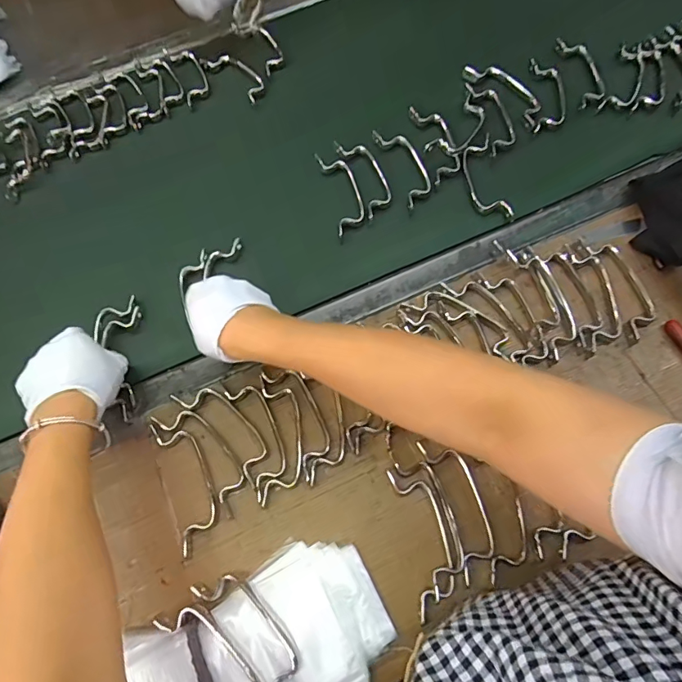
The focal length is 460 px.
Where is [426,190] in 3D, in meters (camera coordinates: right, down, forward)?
(0.104, -0.183, 0.560)

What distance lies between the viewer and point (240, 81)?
2.119 feet

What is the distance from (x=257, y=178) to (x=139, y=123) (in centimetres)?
26.1

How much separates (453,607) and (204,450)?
0.27m

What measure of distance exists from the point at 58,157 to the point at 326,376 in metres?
0.53

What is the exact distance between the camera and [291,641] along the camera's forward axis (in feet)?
1.25

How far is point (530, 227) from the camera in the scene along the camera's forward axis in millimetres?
528

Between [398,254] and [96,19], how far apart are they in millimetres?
657

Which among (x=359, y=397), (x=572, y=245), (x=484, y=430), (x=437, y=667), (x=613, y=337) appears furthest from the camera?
(x=572, y=245)

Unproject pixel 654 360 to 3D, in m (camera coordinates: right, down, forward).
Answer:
(0.319, 0.020, 0.466)

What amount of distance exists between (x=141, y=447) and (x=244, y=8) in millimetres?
592

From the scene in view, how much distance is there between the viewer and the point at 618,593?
258mm

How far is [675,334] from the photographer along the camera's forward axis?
464mm

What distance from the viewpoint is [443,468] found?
0.43 meters

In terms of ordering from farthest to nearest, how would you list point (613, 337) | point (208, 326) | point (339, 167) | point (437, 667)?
point (339, 167) → point (613, 337) → point (208, 326) → point (437, 667)

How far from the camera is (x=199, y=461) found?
45.8 cm

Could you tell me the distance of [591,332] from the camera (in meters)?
0.47

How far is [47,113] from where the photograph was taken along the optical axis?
65.7cm

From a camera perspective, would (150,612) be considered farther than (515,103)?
No

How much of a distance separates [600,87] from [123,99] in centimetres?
66.1

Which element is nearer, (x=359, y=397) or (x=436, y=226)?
(x=359, y=397)

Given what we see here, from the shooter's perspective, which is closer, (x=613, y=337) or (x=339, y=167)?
(x=613, y=337)

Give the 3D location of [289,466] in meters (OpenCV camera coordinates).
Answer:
(-0.050, 0.123, 0.451)
